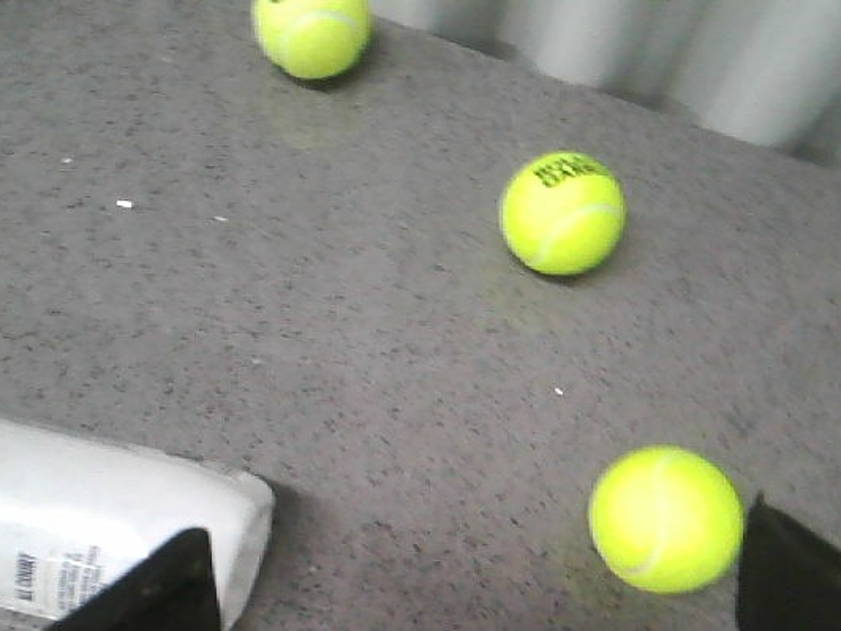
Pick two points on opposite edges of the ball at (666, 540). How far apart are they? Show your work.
Physical span ≈ 6.6 cm
Edges: (666, 445), (666, 593)
Span in pixels = 593 − 445 = 148 px
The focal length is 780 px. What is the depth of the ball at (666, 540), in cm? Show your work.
Distance = focal length × physical span ÷ span in pixels = 780 × 6.6 ÷ 148 = 34.8 cm
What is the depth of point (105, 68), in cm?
48.9
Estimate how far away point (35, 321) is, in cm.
40.2
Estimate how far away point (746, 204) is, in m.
0.52
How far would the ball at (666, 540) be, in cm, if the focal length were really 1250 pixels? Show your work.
Distance = focal length × physical span ÷ span in pixels = 1250 × 6.6 ÷ 148 = 55.7 cm
